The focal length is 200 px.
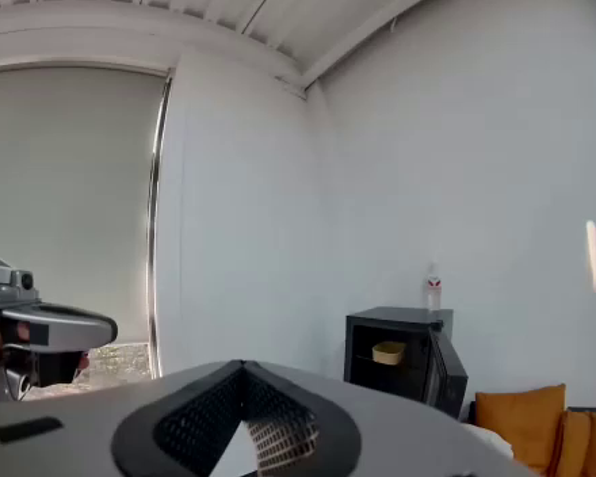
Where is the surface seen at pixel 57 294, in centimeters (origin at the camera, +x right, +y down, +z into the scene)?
(-92.5, 19.4, 43.5)

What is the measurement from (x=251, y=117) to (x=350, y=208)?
814 millimetres

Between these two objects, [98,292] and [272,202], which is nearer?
[98,292]

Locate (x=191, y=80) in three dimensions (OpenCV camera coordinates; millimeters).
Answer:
(-545, -934, 937)

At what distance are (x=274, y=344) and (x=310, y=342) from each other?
26.9 cm

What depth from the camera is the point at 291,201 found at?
1.223 metres

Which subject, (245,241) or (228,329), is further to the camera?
(245,241)

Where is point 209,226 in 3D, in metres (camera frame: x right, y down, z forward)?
(-0.389, -0.058, 0.853)

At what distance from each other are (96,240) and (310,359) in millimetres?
1280

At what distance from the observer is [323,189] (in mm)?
1418

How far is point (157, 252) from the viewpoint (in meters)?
0.680

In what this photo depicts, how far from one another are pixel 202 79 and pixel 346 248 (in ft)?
4.373

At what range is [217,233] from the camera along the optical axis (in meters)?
0.873

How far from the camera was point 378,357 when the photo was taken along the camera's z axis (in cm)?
74.6

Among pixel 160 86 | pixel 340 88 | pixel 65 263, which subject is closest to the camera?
pixel 65 263

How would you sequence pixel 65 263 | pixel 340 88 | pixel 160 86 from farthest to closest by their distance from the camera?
pixel 340 88, pixel 160 86, pixel 65 263

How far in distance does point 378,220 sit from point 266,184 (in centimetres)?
65.3

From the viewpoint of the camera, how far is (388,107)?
45.38 inches

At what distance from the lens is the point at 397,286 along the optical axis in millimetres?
1058

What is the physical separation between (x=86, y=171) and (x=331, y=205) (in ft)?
4.484

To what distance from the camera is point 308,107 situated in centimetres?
157.0

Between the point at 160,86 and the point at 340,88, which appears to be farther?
the point at 340,88

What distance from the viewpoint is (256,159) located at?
3.650ft
